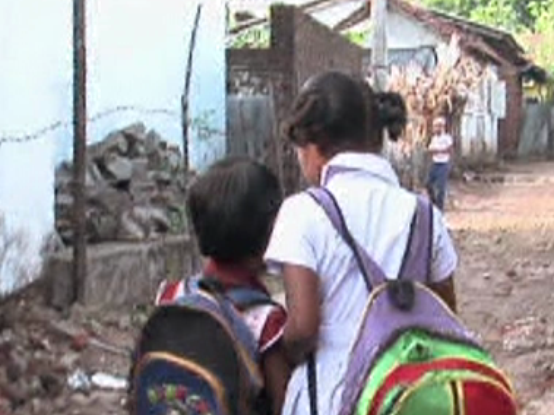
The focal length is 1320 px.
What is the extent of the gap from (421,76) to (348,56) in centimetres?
759

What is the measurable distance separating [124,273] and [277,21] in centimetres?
476

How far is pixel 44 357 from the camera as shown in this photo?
703 cm

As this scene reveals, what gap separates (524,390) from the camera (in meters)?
6.92

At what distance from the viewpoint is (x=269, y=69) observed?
45.7 feet

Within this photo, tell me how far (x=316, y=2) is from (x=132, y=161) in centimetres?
2052

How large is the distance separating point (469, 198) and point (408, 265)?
20.3 m

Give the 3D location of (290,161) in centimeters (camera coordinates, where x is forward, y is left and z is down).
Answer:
(1257, -13, -44)

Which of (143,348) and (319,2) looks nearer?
(143,348)

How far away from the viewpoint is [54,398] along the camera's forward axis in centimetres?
656

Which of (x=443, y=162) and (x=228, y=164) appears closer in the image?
(x=228, y=164)

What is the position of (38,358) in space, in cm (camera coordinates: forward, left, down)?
(697, 123, 78)

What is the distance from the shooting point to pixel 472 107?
30.9 metres

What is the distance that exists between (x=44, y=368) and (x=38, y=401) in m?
0.42

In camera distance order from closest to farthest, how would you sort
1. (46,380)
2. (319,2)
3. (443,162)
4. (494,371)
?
(494,371) < (46,380) < (443,162) < (319,2)

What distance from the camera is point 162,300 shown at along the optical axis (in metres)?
2.62

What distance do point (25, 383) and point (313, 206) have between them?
169 inches

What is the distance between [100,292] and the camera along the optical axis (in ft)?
27.3

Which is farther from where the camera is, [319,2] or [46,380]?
[319,2]

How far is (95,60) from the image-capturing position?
1141cm

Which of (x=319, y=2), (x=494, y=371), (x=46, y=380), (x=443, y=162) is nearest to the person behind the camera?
(x=494, y=371)

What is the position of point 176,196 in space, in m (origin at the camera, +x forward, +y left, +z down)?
(10.61, 0.80, -0.09)

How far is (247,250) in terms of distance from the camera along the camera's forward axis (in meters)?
2.68
